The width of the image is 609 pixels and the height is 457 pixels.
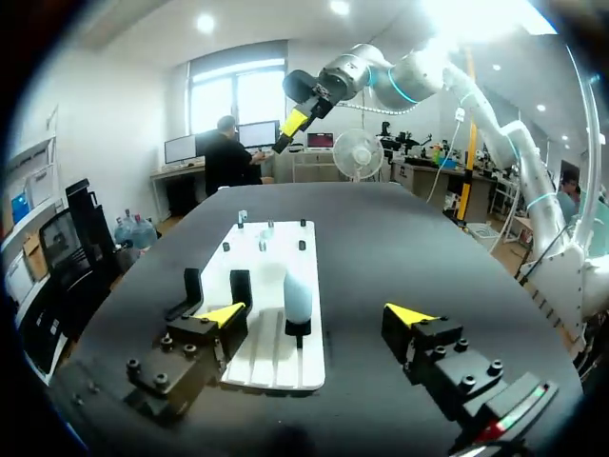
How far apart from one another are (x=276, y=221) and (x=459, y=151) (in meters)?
2.91

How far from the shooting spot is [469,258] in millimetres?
264

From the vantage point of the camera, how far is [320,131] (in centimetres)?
248.1

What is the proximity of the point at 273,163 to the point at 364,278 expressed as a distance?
240.4cm

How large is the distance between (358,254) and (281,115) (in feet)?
9.14

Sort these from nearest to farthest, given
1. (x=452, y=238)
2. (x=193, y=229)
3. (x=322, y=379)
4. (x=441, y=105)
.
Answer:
(x=322, y=379)
(x=452, y=238)
(x=193, y=229)
(x=441, y=105)

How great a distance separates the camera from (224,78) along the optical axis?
2.10 m

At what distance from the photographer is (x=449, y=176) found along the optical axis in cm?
149.6

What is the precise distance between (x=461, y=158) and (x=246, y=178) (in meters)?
2.76

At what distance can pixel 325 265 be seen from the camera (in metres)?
0.27

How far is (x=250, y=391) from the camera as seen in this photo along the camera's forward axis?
0.11 metres

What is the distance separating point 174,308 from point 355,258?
0.24m

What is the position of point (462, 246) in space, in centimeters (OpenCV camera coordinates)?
(28.0, 2.5, 29.9)

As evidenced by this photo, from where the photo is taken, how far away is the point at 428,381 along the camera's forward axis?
5.1 centimetres

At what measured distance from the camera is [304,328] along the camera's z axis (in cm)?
14.5

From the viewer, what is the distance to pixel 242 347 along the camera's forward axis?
0.15 m

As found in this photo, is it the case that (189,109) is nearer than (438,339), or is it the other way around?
(438,339)

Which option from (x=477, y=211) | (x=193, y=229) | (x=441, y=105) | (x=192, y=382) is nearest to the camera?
(x=192, y=382)

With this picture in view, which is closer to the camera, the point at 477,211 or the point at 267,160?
the point at 477,211

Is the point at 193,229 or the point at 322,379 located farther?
the point at 193,229

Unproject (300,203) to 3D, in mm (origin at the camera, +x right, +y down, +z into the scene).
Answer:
(-33, -74, 500)

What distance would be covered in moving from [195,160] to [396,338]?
2887mm

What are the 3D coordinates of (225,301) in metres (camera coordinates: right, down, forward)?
(-0.097, 0.076, 0.198)
